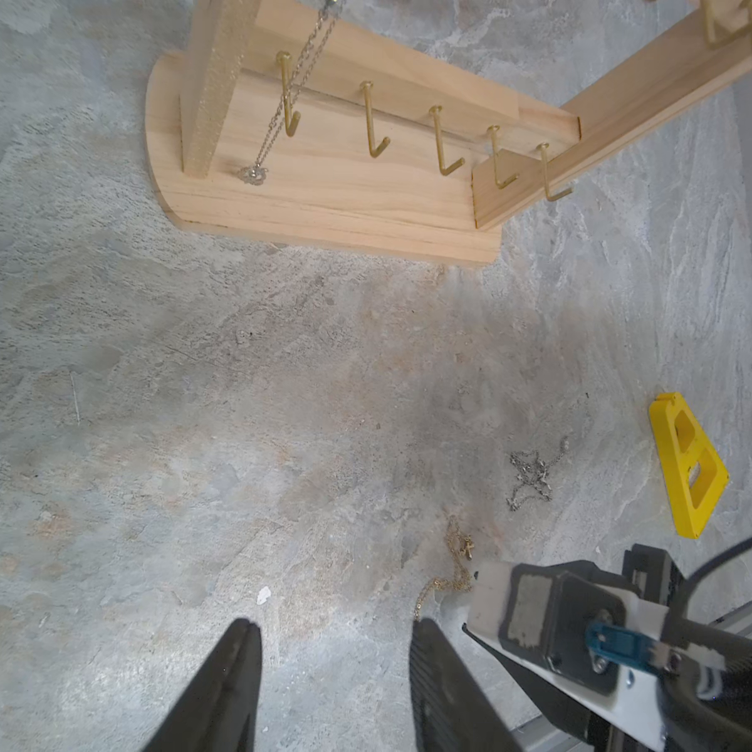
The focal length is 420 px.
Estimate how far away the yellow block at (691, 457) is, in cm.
39.8
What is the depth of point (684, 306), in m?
0.462
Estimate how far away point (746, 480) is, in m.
0.498
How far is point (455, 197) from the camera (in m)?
0.299
